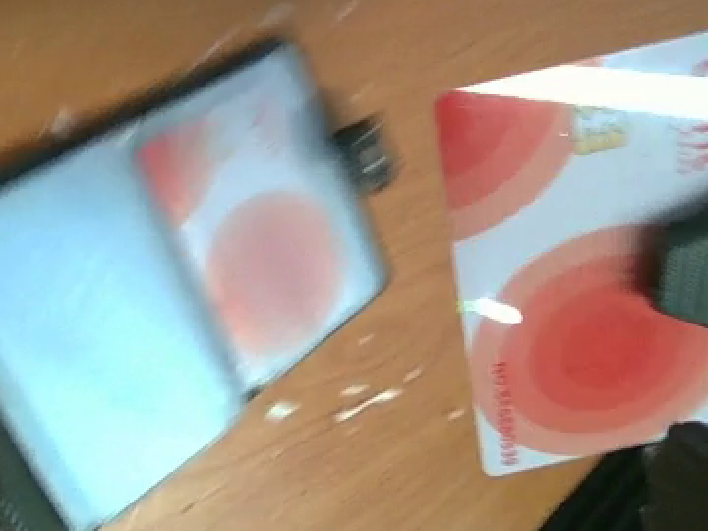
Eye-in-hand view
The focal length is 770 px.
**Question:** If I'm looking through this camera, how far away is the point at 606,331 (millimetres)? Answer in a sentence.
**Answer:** The point at 606,331 sits 148 mm from the camera.

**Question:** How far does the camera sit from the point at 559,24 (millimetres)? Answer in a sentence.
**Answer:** The photo places the point at 559,24 at a depth of 394 mm.

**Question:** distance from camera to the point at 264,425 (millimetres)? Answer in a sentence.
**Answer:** Along the camera's viewing axis, the point at 264,425 is 272 mm out.

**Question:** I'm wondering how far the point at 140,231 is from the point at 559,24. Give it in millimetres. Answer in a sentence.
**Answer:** distance from the point at 559,24 to the point at 140,231 is roughly 266 mm

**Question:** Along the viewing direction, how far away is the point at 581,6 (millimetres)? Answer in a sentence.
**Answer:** The point at 581,6 appears at a camera distance of 409 mm.

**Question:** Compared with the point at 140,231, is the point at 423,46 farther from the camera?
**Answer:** yes

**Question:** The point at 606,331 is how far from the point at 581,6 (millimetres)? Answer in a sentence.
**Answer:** Taking depth into account, the point at 581,6 and the point at 606,331 are 311 mm apart.

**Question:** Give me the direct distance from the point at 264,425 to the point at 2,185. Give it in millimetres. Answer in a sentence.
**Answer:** As the crow flies, the point at 264,425 to the point at 2,185 is 122 mm.

